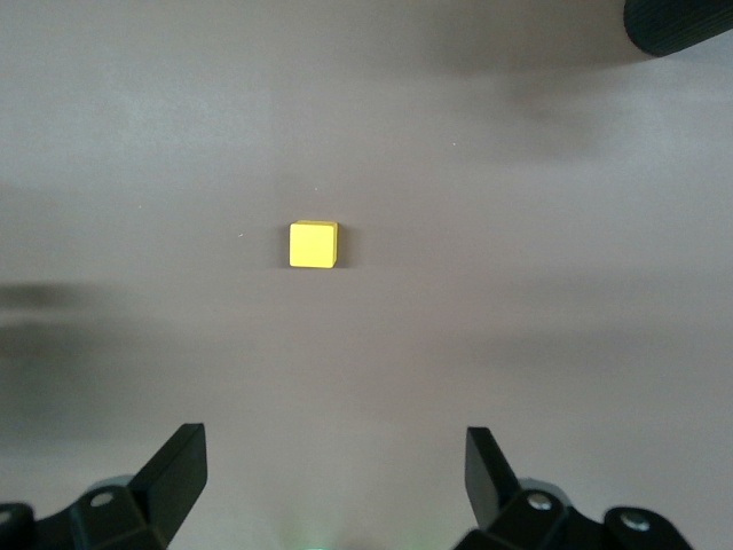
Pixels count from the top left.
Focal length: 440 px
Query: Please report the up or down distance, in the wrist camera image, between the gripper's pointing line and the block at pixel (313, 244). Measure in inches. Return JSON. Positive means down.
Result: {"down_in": -2.2}
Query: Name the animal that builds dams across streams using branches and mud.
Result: The beaver
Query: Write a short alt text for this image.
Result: A small yellow cube sits on a plain grey surface in front of a black robot gripper.
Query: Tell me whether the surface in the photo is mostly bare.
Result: Yes, most of the surface is bare.
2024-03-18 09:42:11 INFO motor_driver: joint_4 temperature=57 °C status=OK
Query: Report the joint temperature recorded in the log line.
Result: 57 °C
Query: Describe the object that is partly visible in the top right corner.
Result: A dark, ridged cylindrical object
